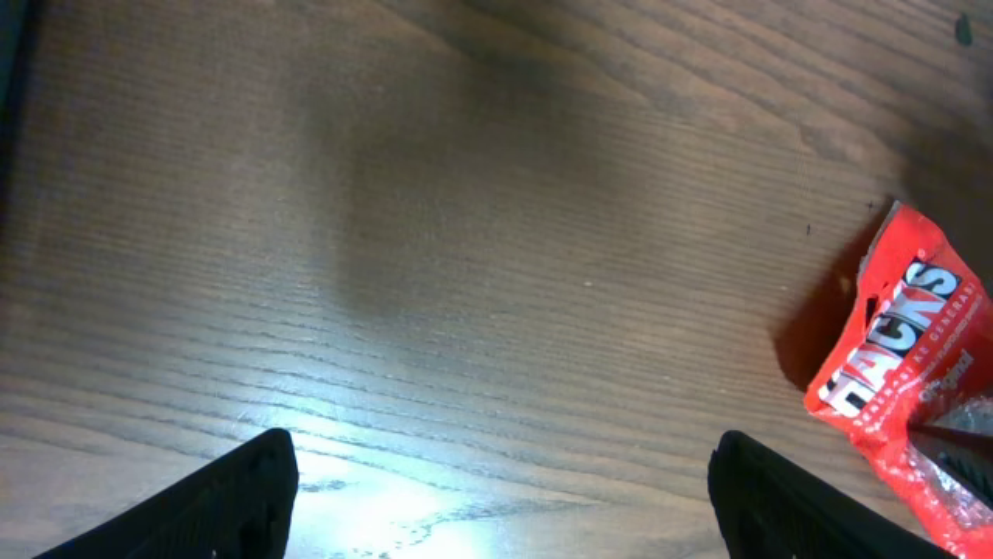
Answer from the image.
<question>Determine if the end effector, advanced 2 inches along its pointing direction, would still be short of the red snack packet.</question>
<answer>yes</answer>
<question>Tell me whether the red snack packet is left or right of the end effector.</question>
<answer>right</answer>
